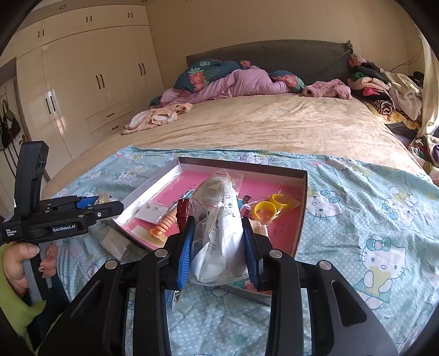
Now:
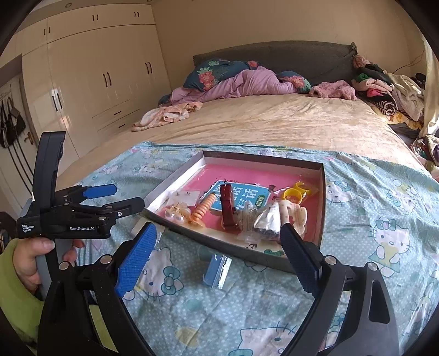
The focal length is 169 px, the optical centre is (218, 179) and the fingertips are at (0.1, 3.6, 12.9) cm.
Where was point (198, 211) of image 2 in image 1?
[161, 225]
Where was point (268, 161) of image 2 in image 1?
[247, 169]
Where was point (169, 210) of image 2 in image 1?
[136, 222]
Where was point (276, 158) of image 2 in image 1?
[256, 166]
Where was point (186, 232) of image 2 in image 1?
[146, 248]
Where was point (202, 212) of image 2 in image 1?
[165, 225]
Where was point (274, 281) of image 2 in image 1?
[235, 309]
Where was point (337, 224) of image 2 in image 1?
[318, 244]
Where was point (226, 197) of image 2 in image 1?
[182, 214]
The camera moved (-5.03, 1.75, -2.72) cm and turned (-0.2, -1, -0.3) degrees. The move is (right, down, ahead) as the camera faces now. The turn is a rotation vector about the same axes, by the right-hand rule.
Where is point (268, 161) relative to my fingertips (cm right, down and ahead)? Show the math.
In image 1: (247, 169)
Lens distortion: too large to triangulate
Estimated depth ≈ 36.2 cm
Right of the camera ≈ 11.3 cm
Down from the camera ≈ -4.0 cm
From the fingertips = (right, down, depth) − fingertips = (11.3, -4.0, 36.2) − (0.1, 3.6, 12.9) = (11.2, -7.6, 23.3) cm
Between the fingers? no
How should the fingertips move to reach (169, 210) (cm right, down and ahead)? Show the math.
In image 1: (136, 222)
Lens distortion: too large to triangulate
Estimated depth ≈ 28.3 cm
Right of the camera ≈ -8.5 cm
Down from the camera ≈ 5.4 cm
From the fingertips = (right, down, depth) − fingertips = (-8.5, 5.4, 28.3) − (0.1, 3.6, 12.9) = (-8.6, 1.8, 15.4) cm
Between the fingers? no
